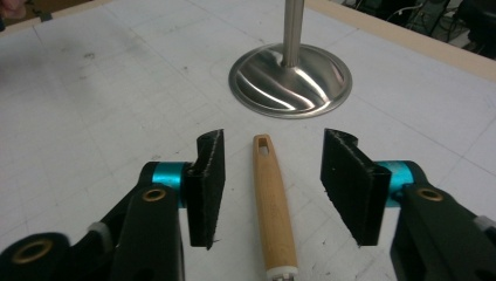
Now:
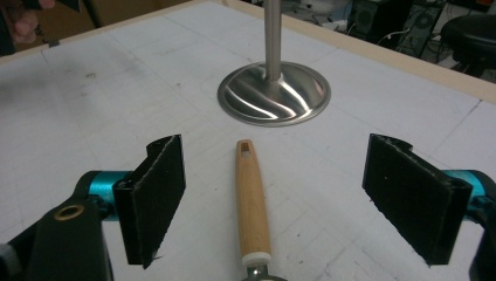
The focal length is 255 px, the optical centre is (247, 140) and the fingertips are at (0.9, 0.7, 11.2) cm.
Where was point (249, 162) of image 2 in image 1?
[269, 161]
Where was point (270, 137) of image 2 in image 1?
[289, 131]
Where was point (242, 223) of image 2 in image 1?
[266, 231]
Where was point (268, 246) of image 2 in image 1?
[294, 257]
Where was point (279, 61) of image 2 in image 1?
[298, 45]
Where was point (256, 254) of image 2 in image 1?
[283, 268]
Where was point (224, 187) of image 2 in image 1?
[241, 187]
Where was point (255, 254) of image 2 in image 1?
[282, 268]
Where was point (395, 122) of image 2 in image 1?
[423, 116]
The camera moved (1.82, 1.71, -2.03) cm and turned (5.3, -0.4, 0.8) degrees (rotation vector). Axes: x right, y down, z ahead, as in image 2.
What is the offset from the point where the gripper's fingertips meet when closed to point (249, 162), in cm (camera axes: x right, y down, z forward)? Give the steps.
In image 1: (269, 161)
Lens distortion: small
Without the rotation = (269, 161) rotated by (-5.3, 0.4, -0.8) degrees = (272, 185)
Shift in x = 272 − 249 = 23 px
Pixels from centre = 272 − 247 = 25 px
Depth = (focal length × move right − pixels from centre × move ahead) ÷ shift = (255 × 1.82 − 25 × (-2.03)) ÷ 23 = (464.1 − (-50.75)) ÷ 23 = 514.85 ÷ 23 = 22.4 cm
Right of the camera = (x − centre x) × depth ÷ focal length = (249 − 247) × 22.4 ÷ 255 = 0.2 cm
Down from the camera = (y − centre y) × depth ÷ focal length = (162 − 140) × 22.4 ÷ 255 = 1.9 cm
From the fingertips = (right, down, depth) − fingertips = (0.2, 1.9, 22.4) − (0.9, 0.7, 11.2) = (-0.7, 1.2, 11.2) cm
Would closing now pinch that exact spot? no
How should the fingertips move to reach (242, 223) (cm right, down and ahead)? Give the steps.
In image 1: (266, 231)
Lens distortion: small
Without the rotation = (266, 231) rotated by (-5.3, 0.4, -0.8) degrees = (270, 258)
Shift in y = 258 − 223 = 35 px
Pixels from centre = 258 − 140 = 118 px
Depth = (focal length × move down − pixels from centre × move ahead) ÷ shift = (255 × 1.71 − 118 × (-2.03)) ÷ 35 = (436.05 − (-239.54)) ÷ 35 = 675.59 ÷ 35 = 19.3 cm
Right of the camera = (x − centre x) × depth ÷ focal length = (242 − 247) × 19.3 ÷ 255 = -0.4 cm
Down from the camera = (y − centre y) × depth ÷ focal length = (223 − 140) × 19.3 ÷ 255 = 6.3 cm
From the fingertips = (right, down, depth) − fingertips = (-0.4, 6.3, 19.3) − (0.9, 0.7, 11.2) = (-1.3, 5.6, 8.1) cm
Would closing now pinch that exact spot? no
